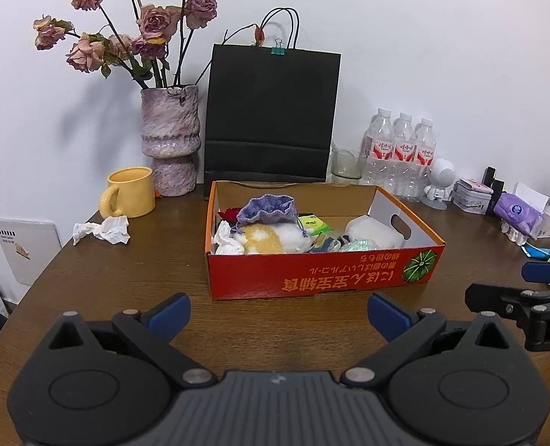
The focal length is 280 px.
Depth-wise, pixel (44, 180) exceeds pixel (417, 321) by 56.0 cm.
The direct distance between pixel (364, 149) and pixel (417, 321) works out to 62.4 cm.
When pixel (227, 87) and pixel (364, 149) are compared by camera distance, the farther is pixel (364, 149).
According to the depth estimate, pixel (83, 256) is 37.4 cm from the camera.
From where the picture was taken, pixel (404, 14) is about 49.3 cm away.
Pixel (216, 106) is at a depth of 50.6 cm.
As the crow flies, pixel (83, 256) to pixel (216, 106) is 36.9 cm.
